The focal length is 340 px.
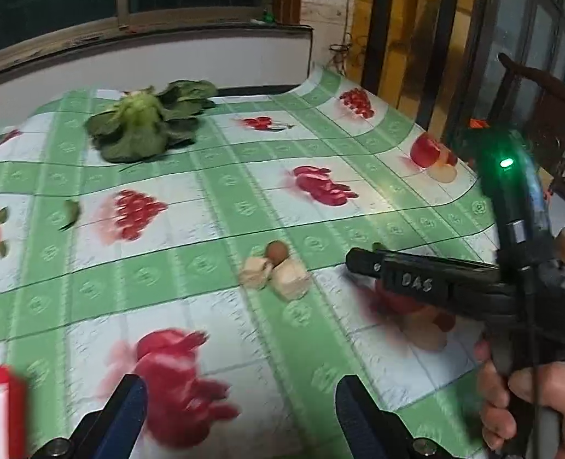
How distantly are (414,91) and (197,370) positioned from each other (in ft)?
4.79

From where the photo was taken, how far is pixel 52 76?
0.92m

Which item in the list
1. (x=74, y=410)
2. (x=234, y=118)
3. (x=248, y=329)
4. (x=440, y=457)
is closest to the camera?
(x=440, y=457)

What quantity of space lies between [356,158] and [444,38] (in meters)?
1.20

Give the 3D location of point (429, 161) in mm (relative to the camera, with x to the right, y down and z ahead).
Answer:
(209, -103, 444)

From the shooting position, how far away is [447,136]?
1616mm

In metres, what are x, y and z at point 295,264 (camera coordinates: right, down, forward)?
(0.010, 0.026, 0.246)

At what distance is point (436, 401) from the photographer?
7.62 inches

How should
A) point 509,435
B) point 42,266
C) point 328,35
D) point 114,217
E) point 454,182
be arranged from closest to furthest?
1. point 509,435
2. point 42,266
3. point 114,217
4. point 454,182
5. point 328,35

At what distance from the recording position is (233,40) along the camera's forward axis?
1190mm

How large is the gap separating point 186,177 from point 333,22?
1.34m

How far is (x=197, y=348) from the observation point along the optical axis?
0.21 m

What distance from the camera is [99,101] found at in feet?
1.56

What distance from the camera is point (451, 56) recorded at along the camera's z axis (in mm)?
1247

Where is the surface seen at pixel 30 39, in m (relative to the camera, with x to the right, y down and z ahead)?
(-0.886, -0.786, 0.858)

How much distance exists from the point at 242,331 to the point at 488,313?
0.518ft

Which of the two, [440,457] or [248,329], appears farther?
[248,329]

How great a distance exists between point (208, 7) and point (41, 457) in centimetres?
149.1

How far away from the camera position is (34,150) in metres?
0.34

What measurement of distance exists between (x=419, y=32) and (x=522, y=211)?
147.8cm

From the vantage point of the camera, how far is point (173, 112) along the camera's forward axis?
17.76 inches

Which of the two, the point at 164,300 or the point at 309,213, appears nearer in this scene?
the point at 164,300

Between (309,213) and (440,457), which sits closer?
(440,457)
